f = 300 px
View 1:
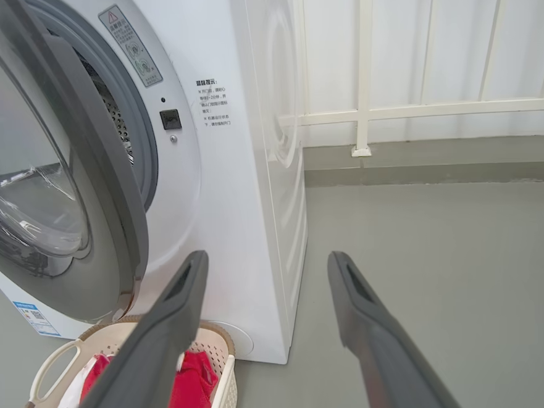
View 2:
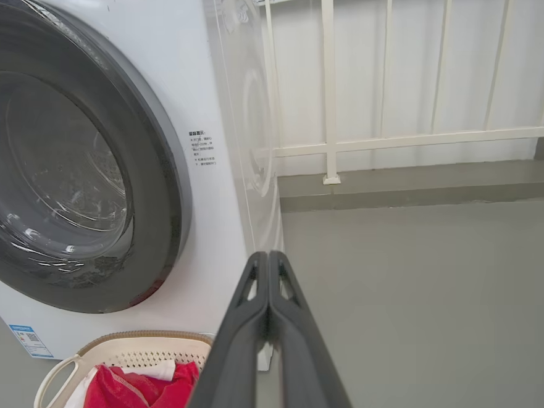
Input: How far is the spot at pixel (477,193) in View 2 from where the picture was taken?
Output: about 121.8 cm
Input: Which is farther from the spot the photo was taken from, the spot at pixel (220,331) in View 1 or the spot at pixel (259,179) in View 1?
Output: the spot at pixel (220,331) in View 1
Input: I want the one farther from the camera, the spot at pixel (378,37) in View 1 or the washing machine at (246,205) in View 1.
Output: the spot at pixel (378,37) in View 1
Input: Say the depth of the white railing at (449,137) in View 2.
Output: about 120.5 cm
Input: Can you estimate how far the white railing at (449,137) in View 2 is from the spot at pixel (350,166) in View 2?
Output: about 39.5 cm
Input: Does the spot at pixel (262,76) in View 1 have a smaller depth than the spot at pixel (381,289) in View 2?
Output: yes
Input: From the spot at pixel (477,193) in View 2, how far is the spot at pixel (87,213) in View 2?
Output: about 132.5 cm
